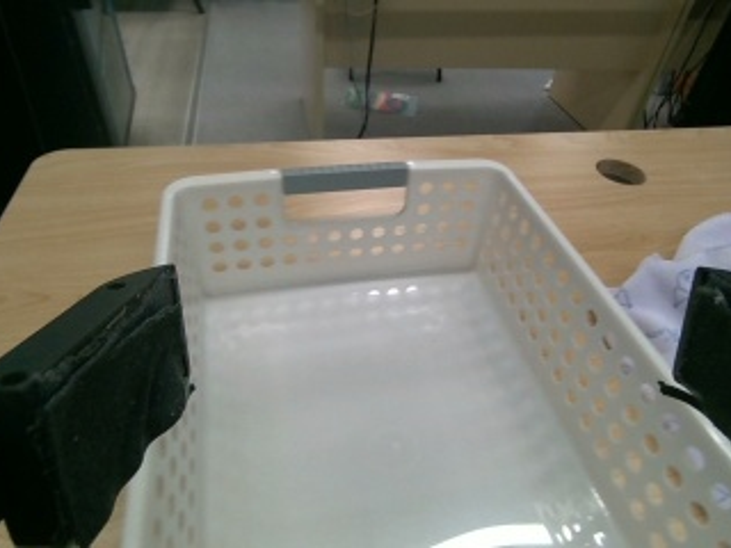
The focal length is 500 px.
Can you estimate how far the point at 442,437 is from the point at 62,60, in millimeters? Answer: About 1278 millimeters.
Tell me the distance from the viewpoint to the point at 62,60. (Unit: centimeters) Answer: About 114.2 centimeters.
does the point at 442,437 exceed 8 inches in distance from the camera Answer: Yes.
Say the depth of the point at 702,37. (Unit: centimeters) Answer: About 156.3 centimeters.
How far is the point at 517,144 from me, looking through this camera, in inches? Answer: About 20.4 inches.
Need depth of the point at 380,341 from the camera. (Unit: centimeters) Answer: About 31.1 centimeters.
